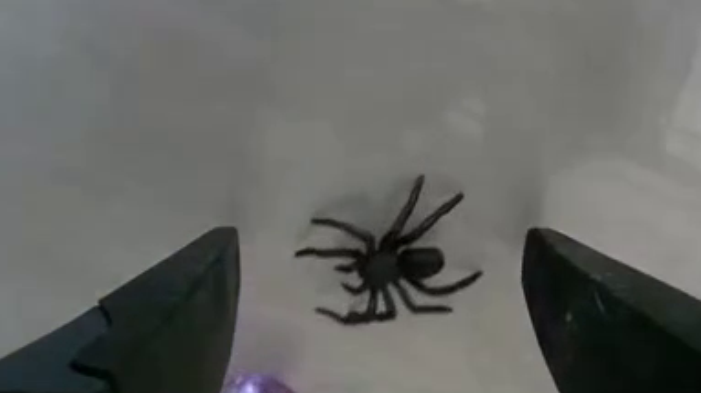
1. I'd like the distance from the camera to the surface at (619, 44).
9.0 centimetres
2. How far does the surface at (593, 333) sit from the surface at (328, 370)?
5.7 centimetres
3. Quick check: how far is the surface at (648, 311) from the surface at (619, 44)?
4.0 centimetres
